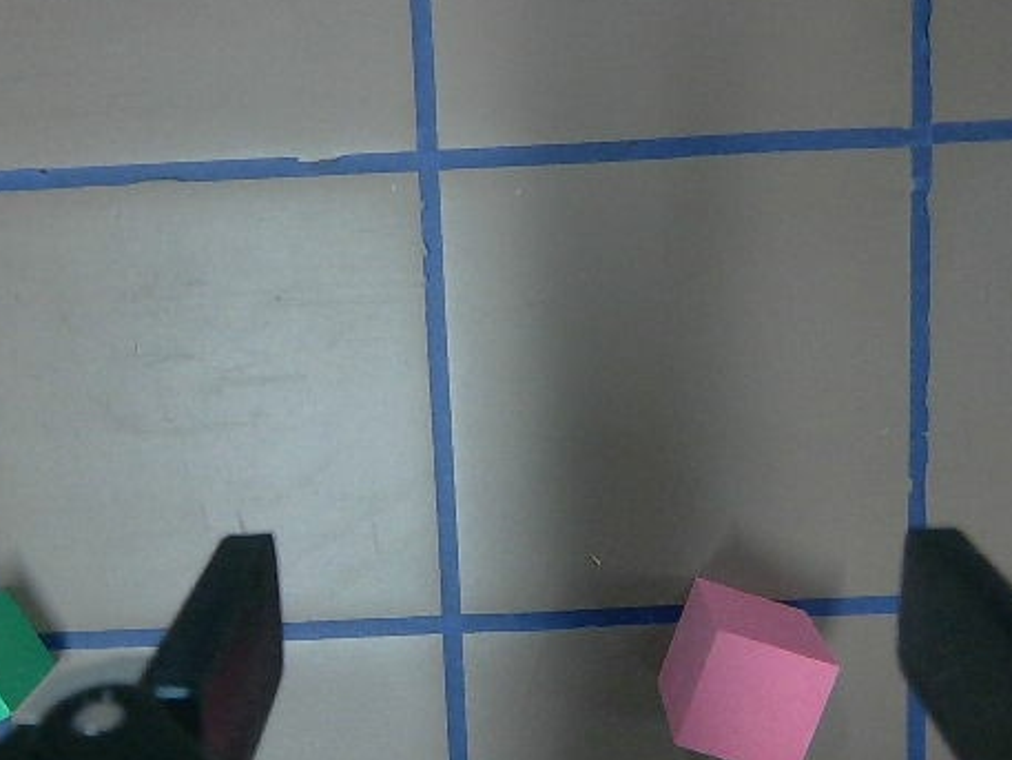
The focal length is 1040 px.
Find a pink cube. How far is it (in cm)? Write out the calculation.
Location: (749, 674)
Endpoints: (667, 653), (824, 706)
Apparent span = √((824 - 667)² + (706 - 653)²) = 166 px
True span ≈ 7.8 cm
Distance = focal length · true span / apparent span = 1040 · 7.8 / 166 = 48.9 cm
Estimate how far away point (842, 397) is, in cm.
51.5
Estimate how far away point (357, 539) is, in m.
0.53
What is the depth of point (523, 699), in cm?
53.5
